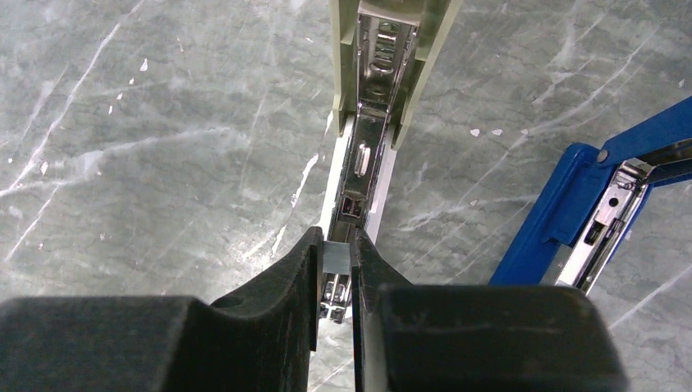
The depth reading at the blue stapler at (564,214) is 16.2 cm.
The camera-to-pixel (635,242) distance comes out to 17.7 cm.
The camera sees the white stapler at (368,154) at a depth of 14.5 cm.
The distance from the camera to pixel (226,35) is 18.0 cm.
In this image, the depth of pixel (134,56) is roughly 18.6 cm.
